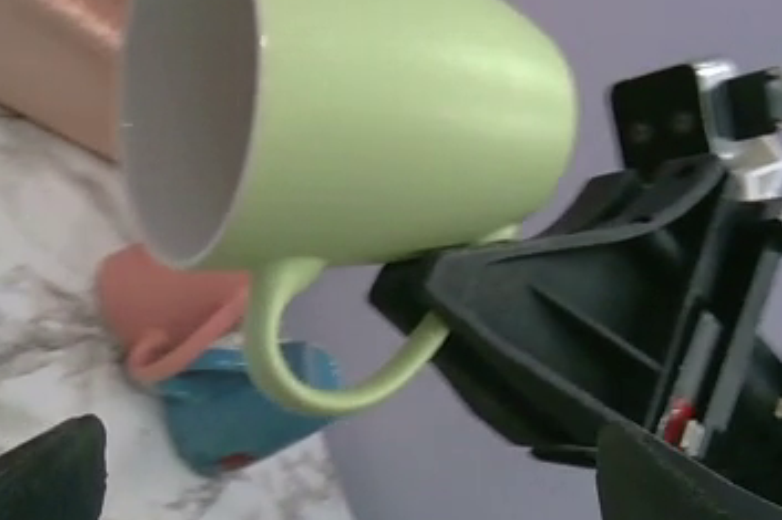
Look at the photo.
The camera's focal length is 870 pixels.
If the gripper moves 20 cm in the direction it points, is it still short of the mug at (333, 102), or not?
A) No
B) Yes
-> A
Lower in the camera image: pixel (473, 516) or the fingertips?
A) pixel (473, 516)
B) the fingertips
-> A
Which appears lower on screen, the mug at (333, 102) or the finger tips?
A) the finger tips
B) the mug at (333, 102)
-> A
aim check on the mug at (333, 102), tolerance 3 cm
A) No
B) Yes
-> B
